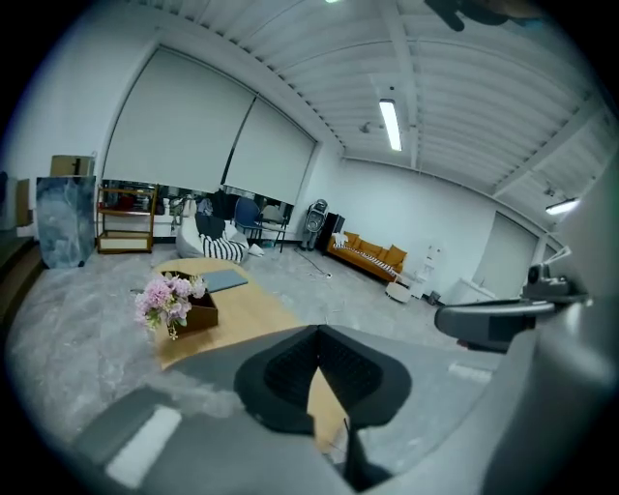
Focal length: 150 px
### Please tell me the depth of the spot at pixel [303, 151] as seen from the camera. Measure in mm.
I'd estimate 2813 mm.

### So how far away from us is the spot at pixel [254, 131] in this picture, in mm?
The camera is 1941 mm from the spot at pixel [254, 131].

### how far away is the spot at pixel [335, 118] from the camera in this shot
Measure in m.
2.272 m, roughly.

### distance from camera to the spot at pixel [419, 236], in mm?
2726 mm.

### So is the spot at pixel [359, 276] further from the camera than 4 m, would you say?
nope

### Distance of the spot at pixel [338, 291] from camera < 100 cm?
nope

